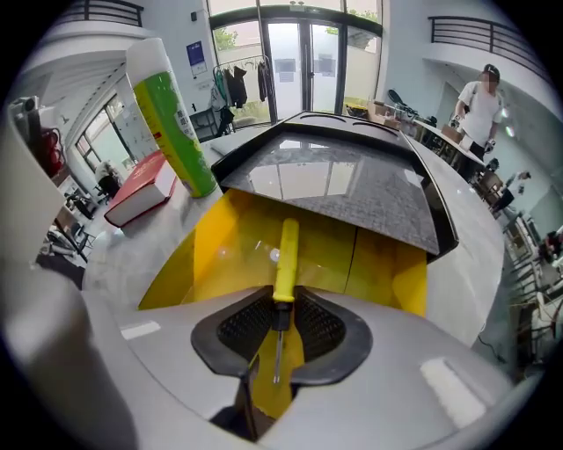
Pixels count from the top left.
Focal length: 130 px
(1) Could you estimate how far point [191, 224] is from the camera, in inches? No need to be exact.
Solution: approx. 7 inches
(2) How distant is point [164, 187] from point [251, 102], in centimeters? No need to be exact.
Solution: approx. 326 centimeters
